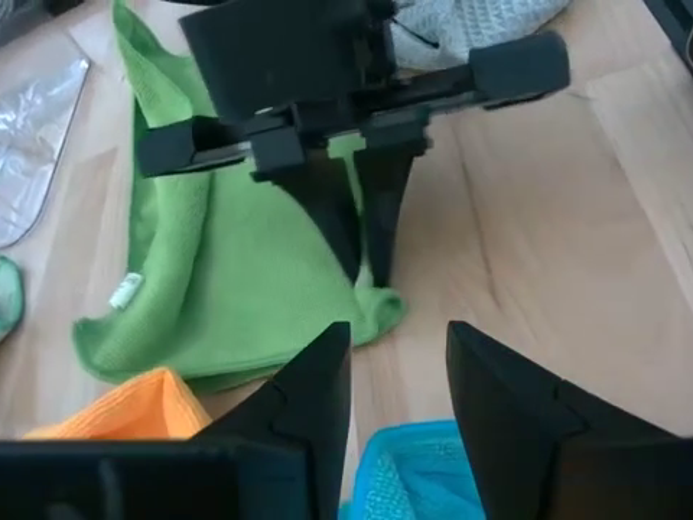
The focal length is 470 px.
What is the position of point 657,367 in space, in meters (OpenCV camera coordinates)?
(0.112, 0.039, 0.164)

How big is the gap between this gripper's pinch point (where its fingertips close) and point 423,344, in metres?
0.098

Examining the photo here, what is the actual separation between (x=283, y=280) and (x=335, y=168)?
68 mm

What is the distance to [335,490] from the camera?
8.4 cm

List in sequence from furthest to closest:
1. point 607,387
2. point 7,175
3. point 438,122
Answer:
point 7,175 → point 438,122 → point 607,387

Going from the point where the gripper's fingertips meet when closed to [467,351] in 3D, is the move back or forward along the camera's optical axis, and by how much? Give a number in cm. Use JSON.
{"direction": "back", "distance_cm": 2.1}

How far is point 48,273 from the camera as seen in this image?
340 millimetres

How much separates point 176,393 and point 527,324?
0.494 ft

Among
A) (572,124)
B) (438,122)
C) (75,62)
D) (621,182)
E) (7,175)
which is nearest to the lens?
(621,182)

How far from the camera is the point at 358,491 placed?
15.8 centimetres

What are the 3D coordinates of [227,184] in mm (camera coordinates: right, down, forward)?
(-75, -48, 298)

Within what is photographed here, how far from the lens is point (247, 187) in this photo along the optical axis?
29.0cm

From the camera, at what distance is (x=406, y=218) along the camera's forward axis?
0.237 metres

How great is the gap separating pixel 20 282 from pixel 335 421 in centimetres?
35.7

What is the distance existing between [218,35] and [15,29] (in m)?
0.634

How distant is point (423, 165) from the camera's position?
9.79 inches

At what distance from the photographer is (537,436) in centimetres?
6.2

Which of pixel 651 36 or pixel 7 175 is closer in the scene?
pixel 651 36

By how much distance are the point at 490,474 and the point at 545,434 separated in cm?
2.4

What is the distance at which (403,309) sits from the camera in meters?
0.213

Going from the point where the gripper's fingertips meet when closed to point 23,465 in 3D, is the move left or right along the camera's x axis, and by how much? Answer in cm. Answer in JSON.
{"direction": "left", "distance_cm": 3.7}

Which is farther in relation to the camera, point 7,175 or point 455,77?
point 7,175

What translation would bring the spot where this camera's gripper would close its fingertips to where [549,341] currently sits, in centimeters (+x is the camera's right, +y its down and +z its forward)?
(6.8, 1.2, 7.4)

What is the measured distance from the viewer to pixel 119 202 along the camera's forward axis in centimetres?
34.6

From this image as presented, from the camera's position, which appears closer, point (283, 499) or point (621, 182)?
point (283, 499)

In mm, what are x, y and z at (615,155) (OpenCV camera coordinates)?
(122, -47, 207)

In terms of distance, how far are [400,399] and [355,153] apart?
103mm
